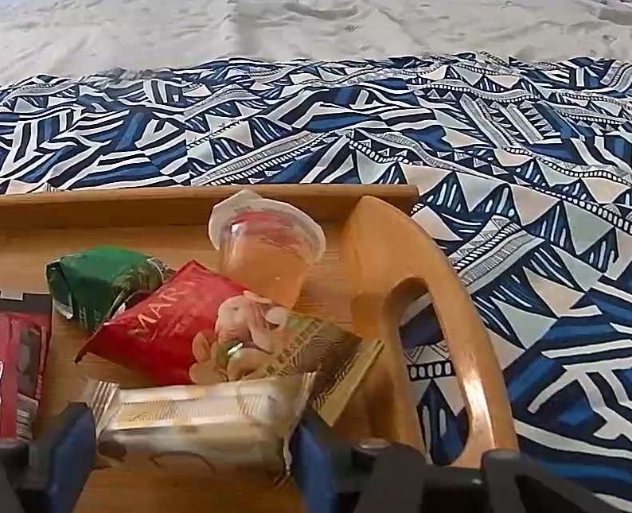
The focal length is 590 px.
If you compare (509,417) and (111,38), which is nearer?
(509,417)

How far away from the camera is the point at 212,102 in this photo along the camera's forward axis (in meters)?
0.440

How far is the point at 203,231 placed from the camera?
28.3 cm

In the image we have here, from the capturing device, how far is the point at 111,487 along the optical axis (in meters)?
0.164

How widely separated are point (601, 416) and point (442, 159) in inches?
8.44

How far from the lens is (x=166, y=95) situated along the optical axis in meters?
0.461

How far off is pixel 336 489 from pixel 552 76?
550 millimetres

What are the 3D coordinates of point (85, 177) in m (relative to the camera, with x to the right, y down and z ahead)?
(-0.141, -0.050, 0.346)

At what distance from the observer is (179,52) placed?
56.9cm

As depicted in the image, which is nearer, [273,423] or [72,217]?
[273,423]

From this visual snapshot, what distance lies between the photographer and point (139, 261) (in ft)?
0.733

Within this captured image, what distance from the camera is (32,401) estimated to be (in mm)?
175

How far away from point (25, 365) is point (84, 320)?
34 mm

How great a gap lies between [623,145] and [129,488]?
40.9 cm

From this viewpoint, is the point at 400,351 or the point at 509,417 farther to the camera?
the point at 400,351

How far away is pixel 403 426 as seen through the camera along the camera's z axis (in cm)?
18.5

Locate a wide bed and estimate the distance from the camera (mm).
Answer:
(276,20), 682 mm

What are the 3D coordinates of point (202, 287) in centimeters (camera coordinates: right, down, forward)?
(-3.8, 1.0, 19.6)

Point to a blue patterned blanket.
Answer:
(556, 180)
